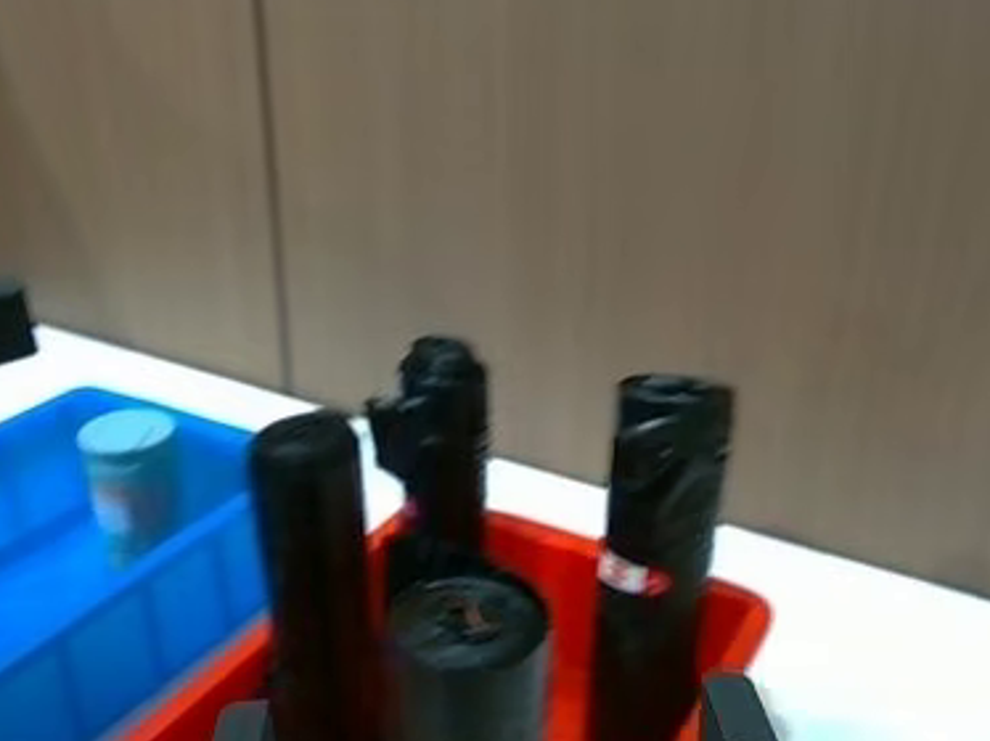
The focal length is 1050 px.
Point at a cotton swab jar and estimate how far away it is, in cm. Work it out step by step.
Position in the image: (123, 477)
Endpoints: (91, 492), (179, 473)
Size in pixels = sqrt((179 - 91)**2 + (492 - 473)**2) = 90 px
True size ~ 4.4 cm
Distance = focal length * true size / size in pixels = 1050 * 4.4 / 90 = 51.3 cm
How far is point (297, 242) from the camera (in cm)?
71.0
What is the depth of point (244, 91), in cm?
68.4
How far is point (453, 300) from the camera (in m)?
0.660
